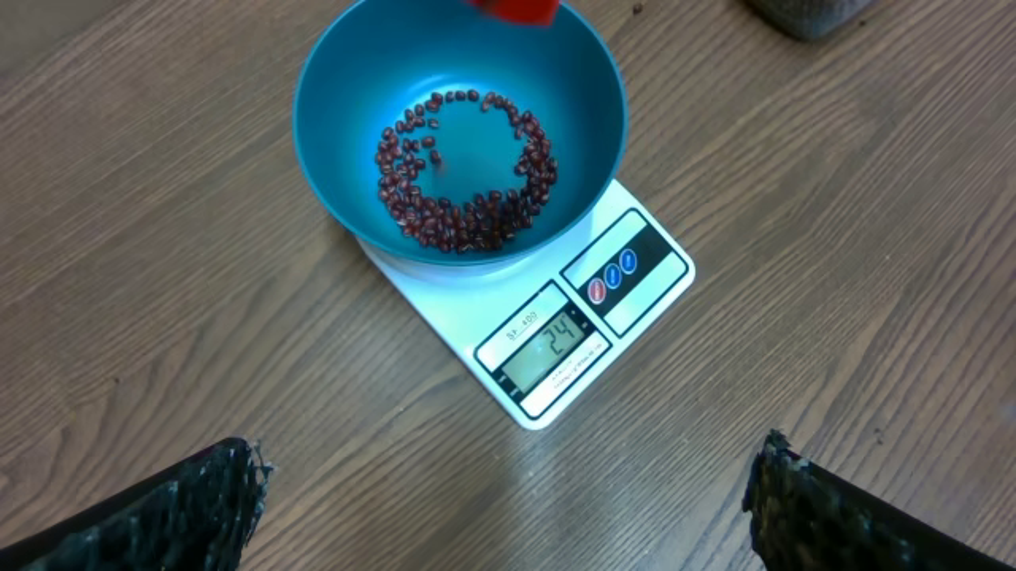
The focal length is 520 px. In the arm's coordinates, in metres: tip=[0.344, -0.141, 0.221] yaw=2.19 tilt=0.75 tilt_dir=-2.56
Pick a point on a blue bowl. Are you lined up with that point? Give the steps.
Blue bowl: pixel (342, 111)
Where the gripper would land if lowered vertically: (496, 450)
Offset right in the image: about -0.089 m
Offset up in the image: about 0.181 m
Image right, in the arm's axes = (cos(yaw), sin(yaw)) = (cos(2.19), sin(2.19)) = (-0.580, 0.814)
Image up, in the arm's axes = (-sin(yaw), cos(yaw)) = (-0.814, -0.580)
Move = offset right * image right + offset up * image up = -0.089 * (-0.580, 0.814) + 0.181 * (-0.814, -0.580) = (-0.096, -0.177) m
Goal = tip + move = (0.344, -0.141) + (-0.096, -0.177) = (0.248, -0.318) m
Length of the move = sqrt((-0.096)^2 + (-0.177)^2) = 0.201 m
Lined up (within 0.02 m)? 0.201 >= 0.02, so no
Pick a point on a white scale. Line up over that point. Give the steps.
White scale: pixel (627, 270)
Where the gripper would land if lowered vertically: (496, 450)
Offset right in the image: about 0.081 m
Offset up in the image: about 0.109 m
Image right, in the arm's axes = (cos(yaw), sin(yaw)) = (cos(2.19), sin(2.19)) = (-0.580, 0.814)
Image up, in the arm's axes = (-sin(yaw), cos(yaw)) = (-0.814, -0.580)
Move = offset right * image right + offset up * image up = 0.081 * (-0.580, 0.814) + 0.109 * (-0.814, -0.580) = (-0.136, 0.003) m
Goal = tip + move = (0.344, -0.141) + (-0.136, 0.003) = (0.208, -0.138) m
Length of the move = sqrt((-0.136)^2 + 0.003^2) = 0.136 m
Already lined up (within 0.02 m)? 0.136 >= 0.02, so no
